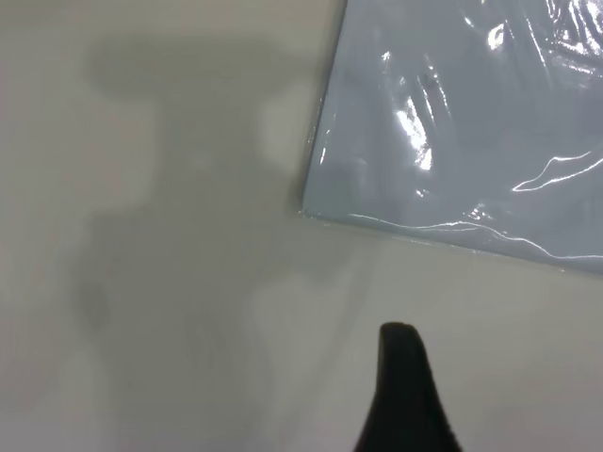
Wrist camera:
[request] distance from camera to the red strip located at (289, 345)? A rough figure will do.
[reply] I don't see a red strip.
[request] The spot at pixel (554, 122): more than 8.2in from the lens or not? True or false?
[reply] True
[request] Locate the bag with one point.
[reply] (471, 123)
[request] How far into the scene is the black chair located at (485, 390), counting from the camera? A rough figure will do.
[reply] I can't see the black chair here.
